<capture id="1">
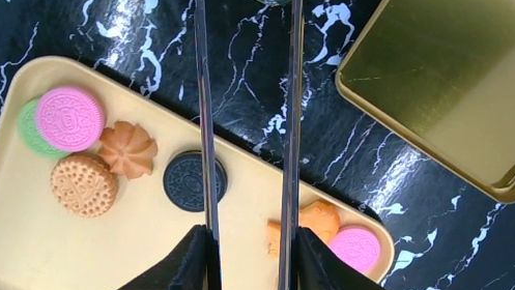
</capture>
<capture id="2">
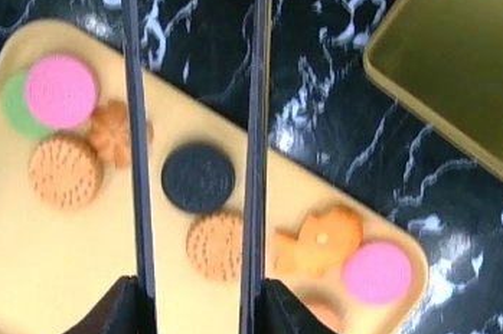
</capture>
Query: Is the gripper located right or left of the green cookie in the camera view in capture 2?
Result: right
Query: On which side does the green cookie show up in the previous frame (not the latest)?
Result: left
